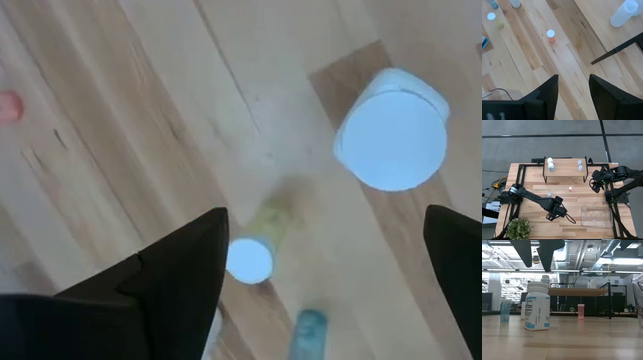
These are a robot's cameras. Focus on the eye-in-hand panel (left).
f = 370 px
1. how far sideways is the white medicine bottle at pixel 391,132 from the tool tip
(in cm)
right by 2.7
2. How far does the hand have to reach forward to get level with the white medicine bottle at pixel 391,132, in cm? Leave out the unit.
3.7
